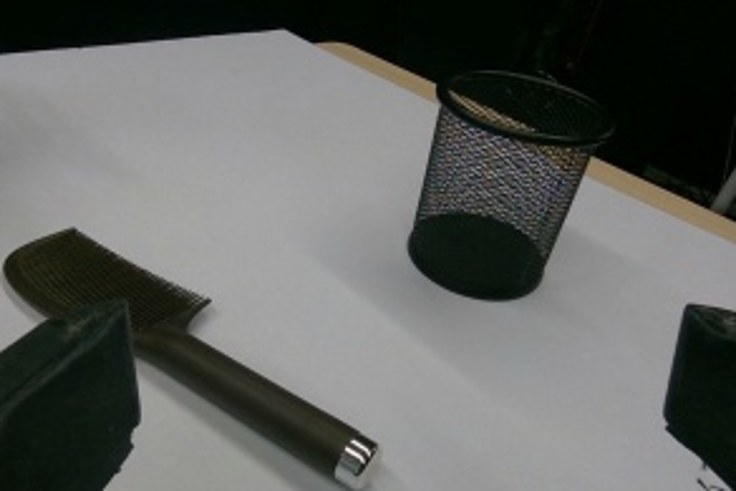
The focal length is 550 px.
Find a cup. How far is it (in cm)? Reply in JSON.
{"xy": [520, 132], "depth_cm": 24.2}
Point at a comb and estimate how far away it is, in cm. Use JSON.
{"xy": [64, 270], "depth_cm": 27.5}
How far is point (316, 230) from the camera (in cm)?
34.0
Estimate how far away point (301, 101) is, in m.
0.500
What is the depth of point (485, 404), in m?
0.249
